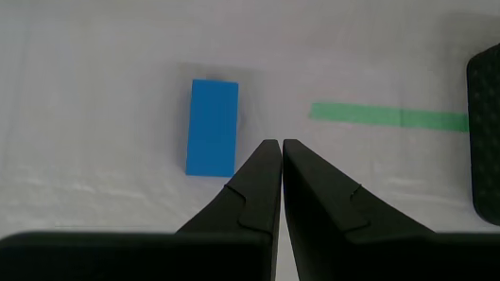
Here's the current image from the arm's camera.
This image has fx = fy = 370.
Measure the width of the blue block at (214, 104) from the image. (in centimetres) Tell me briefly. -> The blue block at (214, 104) is roughly 4.1 cm across.
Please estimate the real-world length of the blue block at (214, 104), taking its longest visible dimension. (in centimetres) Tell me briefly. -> Along its longest axis, the blue block at (214, 104) measures 8.0 cm.
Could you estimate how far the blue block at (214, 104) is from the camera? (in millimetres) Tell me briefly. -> Along the camera's viewing axis, the blue block at (214, 104) is 318 mm out.
